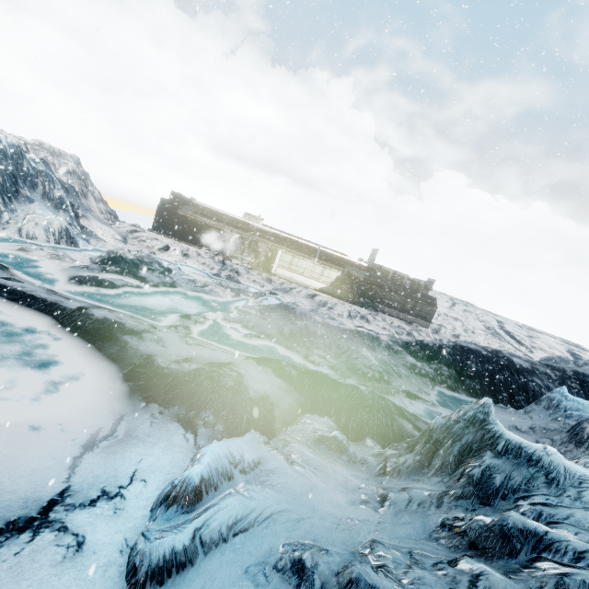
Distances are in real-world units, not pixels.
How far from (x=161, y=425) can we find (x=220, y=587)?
363 cm

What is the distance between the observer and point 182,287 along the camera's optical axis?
18594mm

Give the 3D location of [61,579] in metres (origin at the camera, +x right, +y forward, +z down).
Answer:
(-2.87, 3.62, 3.50)

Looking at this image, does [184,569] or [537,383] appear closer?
[184,569]

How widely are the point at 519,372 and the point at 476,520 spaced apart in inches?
847

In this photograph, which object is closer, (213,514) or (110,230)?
(213,514)

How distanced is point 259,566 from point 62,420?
16.6ft

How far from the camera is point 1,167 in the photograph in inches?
749

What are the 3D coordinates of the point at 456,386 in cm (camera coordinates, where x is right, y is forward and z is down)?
(1005, 1822, 566)

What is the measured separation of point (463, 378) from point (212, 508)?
18.8 m

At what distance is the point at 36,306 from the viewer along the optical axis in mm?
9977

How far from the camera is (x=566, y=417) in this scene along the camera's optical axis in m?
12.8

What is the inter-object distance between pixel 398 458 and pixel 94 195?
32.0 m

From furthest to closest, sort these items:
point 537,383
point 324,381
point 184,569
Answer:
point 537,383
point 324,381
point 184,569

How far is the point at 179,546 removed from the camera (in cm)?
416

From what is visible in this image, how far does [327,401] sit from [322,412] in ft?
1.69

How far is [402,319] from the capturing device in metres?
32.6

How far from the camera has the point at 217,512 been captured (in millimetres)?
4711

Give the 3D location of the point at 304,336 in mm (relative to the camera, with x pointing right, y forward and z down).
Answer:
(512, 15609, 2219)

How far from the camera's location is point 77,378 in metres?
7.73

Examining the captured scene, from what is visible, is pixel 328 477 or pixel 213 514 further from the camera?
pixel 328 477

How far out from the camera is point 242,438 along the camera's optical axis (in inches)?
248

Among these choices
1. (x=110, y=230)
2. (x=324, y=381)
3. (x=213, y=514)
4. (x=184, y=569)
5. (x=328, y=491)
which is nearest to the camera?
(x=184, y=569)
